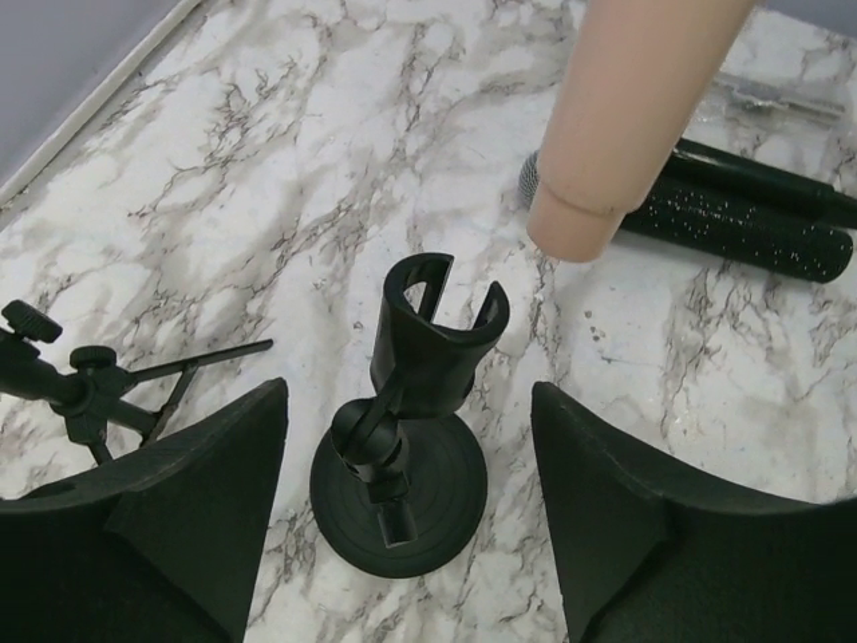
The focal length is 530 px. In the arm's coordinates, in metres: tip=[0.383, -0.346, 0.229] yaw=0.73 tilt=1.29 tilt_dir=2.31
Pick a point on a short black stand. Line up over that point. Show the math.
Short black stand: pixel (435, 335)
Where the gripper would land: (413, 413)
Gap right in the image ≈ 0.008 m
Gap up in the image ≈ 0.016 m
Image right, in the arm's axes = (cos(yaw), sin(yaw)) = (cos(0.73), sin(0.73)) = (0.745, 0.667)
Image up, in the arm's axes = (-sin(yaw), cos(yaw)) = (-0.667, 0.745)
Move = gap right * image right + gap up * image up = 0.008 * (0.745, 0.667) + 0.016 * (-0.667, 0.745) = (-0.005, 0.017) m
Goal = tip + move = (0.383, -0.346) + (-0.005, 0.017) = (0.378, -0.329) m
Length of the move = sqrt((-0.005)^2 + 0.017^2) = 0.018 m
Lined up to begin with (within 0.02 m)? 0.018 < 0.02, so yes
